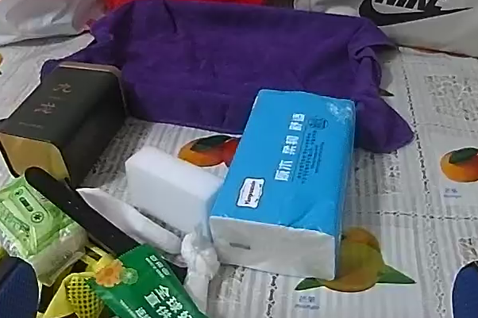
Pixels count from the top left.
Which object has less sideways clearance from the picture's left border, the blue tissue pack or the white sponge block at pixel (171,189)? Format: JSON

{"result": "the white sponge block"}

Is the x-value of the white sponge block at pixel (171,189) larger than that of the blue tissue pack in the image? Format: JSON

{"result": "no"}

